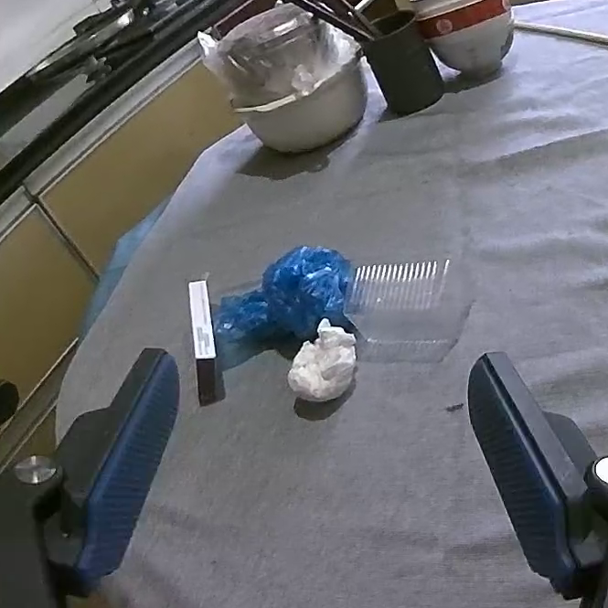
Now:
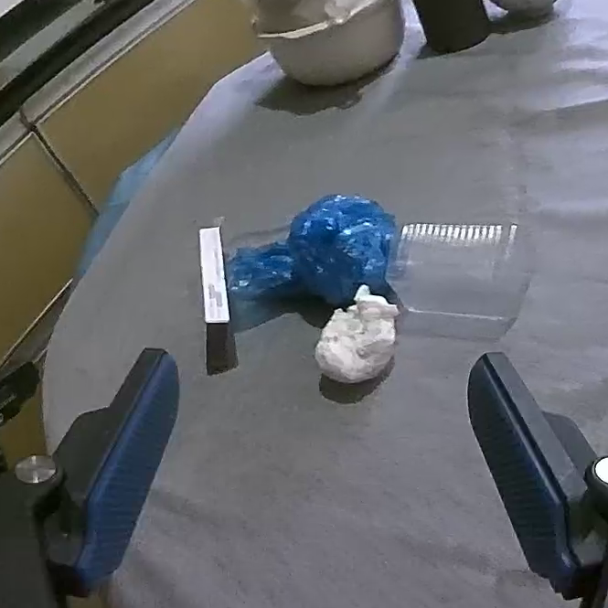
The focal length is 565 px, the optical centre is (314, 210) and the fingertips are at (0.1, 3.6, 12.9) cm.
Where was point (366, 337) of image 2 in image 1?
[328, 362]
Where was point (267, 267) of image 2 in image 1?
[247, 312]
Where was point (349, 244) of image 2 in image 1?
[312, 286]
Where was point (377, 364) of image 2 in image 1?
[339, 384]
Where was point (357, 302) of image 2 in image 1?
[320, 333]
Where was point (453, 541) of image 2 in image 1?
[408, 528]
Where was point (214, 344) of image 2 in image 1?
[204, 379]
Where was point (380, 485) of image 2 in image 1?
[346, 486]
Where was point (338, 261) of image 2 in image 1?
[303, 300]
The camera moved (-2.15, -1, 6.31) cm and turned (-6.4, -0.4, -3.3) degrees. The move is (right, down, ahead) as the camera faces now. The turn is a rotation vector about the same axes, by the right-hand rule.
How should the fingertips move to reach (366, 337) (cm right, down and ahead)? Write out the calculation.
In image 1: (328, 362)
Lens distortion: small
Corrected for the turn = (328, 362) rotated by (6.4, 0.4, 3.3) degrees = (325, 297)
Disparity in x = 325 - 366 = -41 px
Pixels from centre = 325 - 314 = 11 px
Depth = (focal length × move right - pixels from centre × move ahead) / disparity = (565 × (-2.15) - 11 × 6.31) / (-41) = (-1214.75 - 69.41) / (-41) = -1284.16 / (-41) = 31.3 cm
Right of the camera ≈ 3.0 cm
Down from the camera ≈ 7.2 cm
From the fingertips = (right, down, depth) - fingertips = (3.0, 7.2, 31.3) - (0.1, 3.6, 12.9) = (2.9, 3.6, 18.4) cm
Between the fingers? no
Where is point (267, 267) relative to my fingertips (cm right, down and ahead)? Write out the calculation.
In image 1: (247, 312)
Lens distortion: too large to triangulate
Depth by eye ≈ 37.7 cm
Right of the camera = (x - centre x) × depth / focal length = (267 - 314) × 37.7 / 565 = -3.1 cm
Down from the camera = (y - centre y) × depth / focal length = (267 - 210) × 37.7 / 565 = 3.8 cm
From the fingertips = (right, down, depth) - fingertips = (-3.1, 3.8, 37.7) - (0.1, 3.6, 12.9) = (-3.2, 0.2, 24.8) cm
Between the fingers? no
